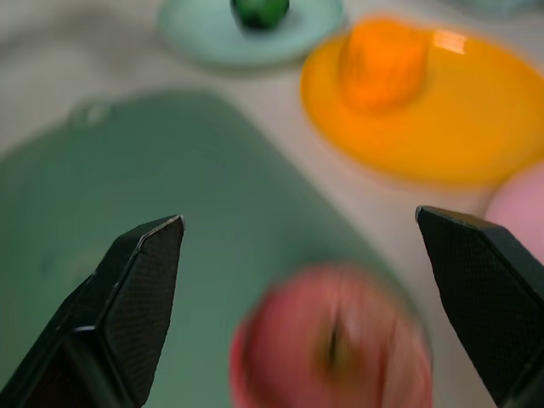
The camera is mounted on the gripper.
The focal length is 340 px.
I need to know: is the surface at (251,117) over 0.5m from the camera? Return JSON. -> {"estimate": false}
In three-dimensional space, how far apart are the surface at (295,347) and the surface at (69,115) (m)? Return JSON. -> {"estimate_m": 0.283}
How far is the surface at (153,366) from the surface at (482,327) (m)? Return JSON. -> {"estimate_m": 0.072}
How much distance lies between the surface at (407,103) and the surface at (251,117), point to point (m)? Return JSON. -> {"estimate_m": 0.130}
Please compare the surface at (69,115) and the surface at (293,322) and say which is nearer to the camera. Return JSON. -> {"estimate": "surface at (293,322)"}
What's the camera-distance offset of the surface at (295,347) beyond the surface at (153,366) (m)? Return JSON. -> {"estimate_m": 0.049}
